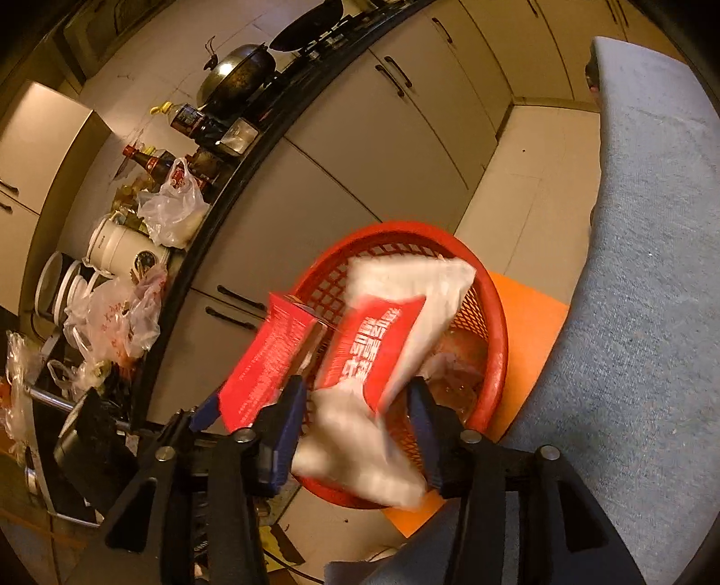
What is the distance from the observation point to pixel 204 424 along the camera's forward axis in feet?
0.65

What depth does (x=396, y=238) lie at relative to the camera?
0.21 m

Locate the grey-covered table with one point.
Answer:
[653,270]

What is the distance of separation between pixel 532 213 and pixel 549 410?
1040mm

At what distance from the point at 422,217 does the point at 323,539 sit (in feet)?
4.69

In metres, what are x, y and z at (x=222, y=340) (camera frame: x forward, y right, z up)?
(0.619, -0.324, -0.073)

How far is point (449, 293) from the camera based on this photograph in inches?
4.21

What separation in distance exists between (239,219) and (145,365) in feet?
1.33

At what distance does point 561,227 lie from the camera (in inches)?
29.74

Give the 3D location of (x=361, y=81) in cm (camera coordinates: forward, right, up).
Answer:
(55.1, 1.8, 61.6)

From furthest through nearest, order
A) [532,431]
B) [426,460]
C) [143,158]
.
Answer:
[143,158] → [532,431] → [426,460]

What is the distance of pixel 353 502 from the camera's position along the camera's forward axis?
142 millimetres

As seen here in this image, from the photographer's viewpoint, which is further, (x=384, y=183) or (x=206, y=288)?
(x=384, y=183)

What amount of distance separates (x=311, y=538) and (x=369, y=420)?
1.39 metres

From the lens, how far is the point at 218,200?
1.603ft

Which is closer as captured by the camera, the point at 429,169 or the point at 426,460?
the point at 426,460

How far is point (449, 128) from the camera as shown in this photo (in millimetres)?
806

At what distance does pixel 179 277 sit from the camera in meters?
0.50
